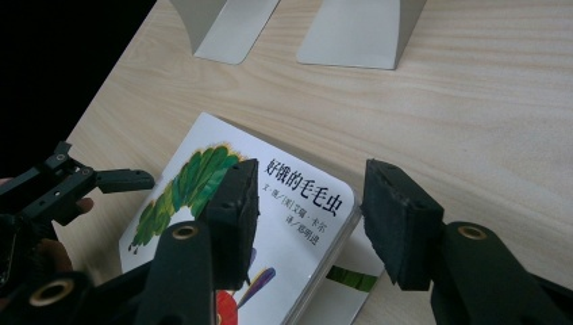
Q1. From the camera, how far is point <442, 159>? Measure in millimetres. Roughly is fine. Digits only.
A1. 149

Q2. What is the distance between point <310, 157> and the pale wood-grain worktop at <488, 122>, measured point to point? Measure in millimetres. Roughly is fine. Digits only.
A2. 98

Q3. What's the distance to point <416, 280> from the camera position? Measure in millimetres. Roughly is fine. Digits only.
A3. 72

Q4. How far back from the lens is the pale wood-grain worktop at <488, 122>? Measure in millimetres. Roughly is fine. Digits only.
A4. 143

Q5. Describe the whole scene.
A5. A white children's book with a Chinese title and a colourful caterpillar on its cover lies on a pale wood-grain table, with part of another book showing beneath it. Two grey metal pieces that look like bookends stand at the top of the view. Black gripper fingers reach in from the bottom, and another black gripper-like device is at the left edge.

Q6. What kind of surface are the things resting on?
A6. A pale wood-grain tabletop

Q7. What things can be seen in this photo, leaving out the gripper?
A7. Books and two grey metal bookends

